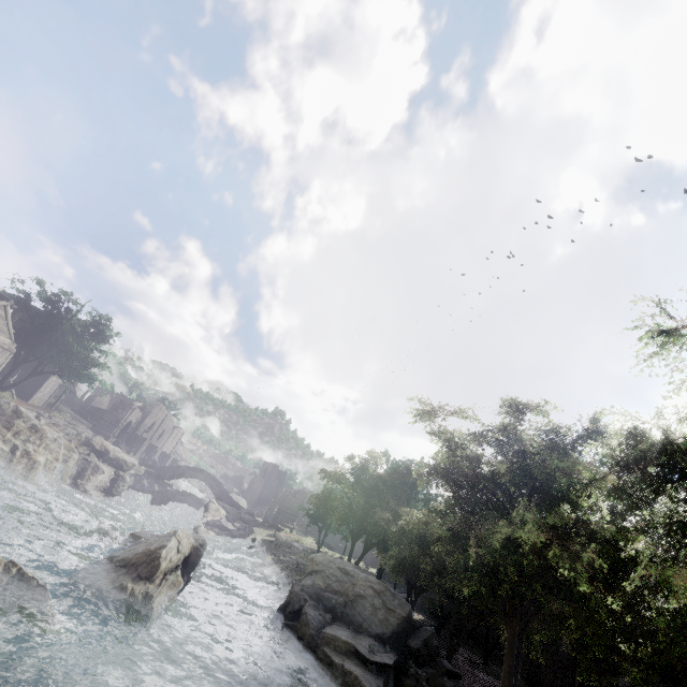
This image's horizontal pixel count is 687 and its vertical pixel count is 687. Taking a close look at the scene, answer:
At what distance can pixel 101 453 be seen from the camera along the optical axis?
124 ft

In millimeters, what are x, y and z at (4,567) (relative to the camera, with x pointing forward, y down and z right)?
(10812, 7045, -10660)

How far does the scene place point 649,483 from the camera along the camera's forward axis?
9.47m

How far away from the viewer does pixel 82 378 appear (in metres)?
38.8

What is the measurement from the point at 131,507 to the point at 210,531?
888 cm

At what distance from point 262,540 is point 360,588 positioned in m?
25.8

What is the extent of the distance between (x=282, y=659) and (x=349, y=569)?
20.4 ft

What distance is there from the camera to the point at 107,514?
28094 mm

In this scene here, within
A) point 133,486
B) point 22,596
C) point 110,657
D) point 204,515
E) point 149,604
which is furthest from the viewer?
point 133,486

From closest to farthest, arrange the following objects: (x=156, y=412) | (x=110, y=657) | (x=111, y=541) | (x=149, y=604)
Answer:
(x=110, y=657) < (x=149, y=604) < (x=111, y=541) < (x=156, y=412)

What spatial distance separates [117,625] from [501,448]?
1630cm

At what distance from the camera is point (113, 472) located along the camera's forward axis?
3725cm

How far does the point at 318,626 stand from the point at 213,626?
5121 mm

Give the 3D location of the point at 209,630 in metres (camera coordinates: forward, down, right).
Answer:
(16.11, 13.47, -6.27)

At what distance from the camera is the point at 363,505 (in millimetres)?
31672

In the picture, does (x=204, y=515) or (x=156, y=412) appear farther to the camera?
(x=156, y=412)

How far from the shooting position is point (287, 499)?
55219 mm

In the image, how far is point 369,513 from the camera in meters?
30.3

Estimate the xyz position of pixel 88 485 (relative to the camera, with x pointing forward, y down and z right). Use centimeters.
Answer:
(3325, 1377, -2468)

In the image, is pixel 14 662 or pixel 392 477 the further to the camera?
pixel 392 477

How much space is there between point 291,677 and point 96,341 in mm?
40137

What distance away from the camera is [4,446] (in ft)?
80.0

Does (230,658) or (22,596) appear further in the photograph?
(230,658)
